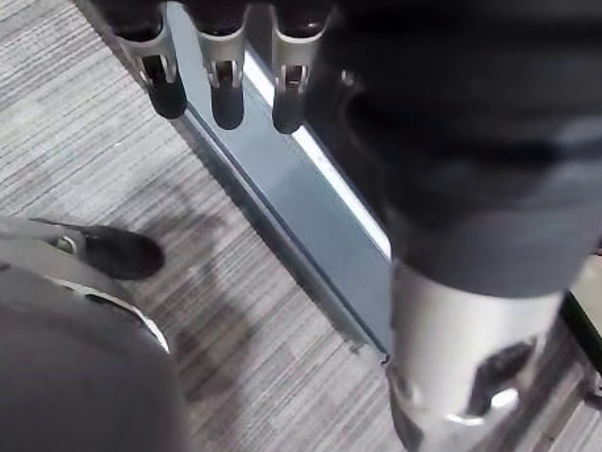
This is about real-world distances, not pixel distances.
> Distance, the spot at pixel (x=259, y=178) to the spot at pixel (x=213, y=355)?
Looks like 271 millimeters.
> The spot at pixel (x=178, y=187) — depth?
Maybe 565 millimeters.
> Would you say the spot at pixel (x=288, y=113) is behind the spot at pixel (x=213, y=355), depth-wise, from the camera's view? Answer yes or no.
no
